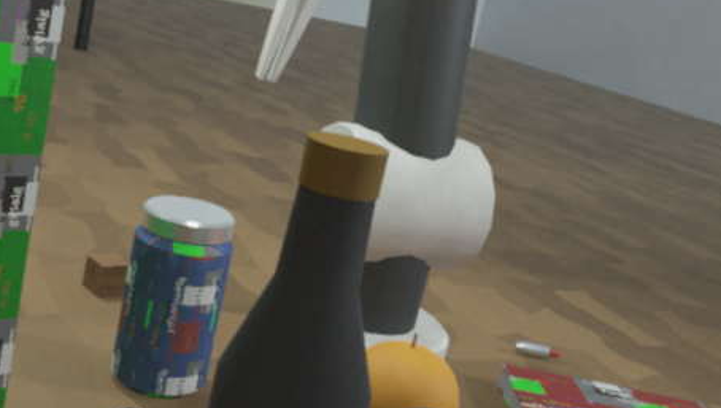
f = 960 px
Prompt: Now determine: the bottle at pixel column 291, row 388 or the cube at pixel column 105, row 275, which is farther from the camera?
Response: cube

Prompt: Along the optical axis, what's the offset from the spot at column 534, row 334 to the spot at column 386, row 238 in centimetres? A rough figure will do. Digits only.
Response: -23

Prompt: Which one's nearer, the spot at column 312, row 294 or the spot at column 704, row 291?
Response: spot at column 312, row 294

